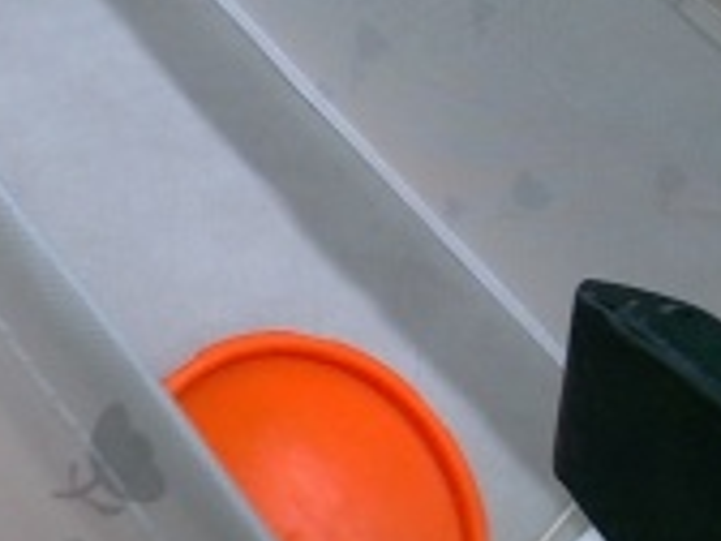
Pixel <499, 105>: more than 20 cm from the lens or not? Answer: yes
Estimate the camera's range to pixel <482, 530>. Reply in plain English. Answer: I'd say 37.1 cm.
how much further back is pixel <242, 173> compared to the orange disc at pixel <354, 504>
Reply in plain English. Answer: 7.2 cm more distance.
What's the depth of pixel <49, 255> in this frame? Reply in plain English. Answer: About 15.6 cm from the camera.
camera to pixel <521, 70> distance pls
Reply in plain English. Answer: The depth is 41.1 cm.
I'm checking: pixel <362, 32> further than 70 cm from the camera? Answer: no
What's the range from the camera to pixel <53, 45>? Reply in plain English. Answer: Somewhere near 42.8 cm.
